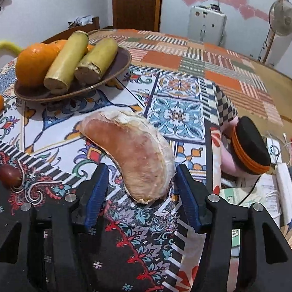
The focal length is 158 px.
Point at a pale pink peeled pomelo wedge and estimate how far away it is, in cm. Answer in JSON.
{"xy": [131, 158], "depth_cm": 12.3}
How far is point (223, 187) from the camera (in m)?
0.30
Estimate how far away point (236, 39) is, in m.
1.47
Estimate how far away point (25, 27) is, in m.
0.95
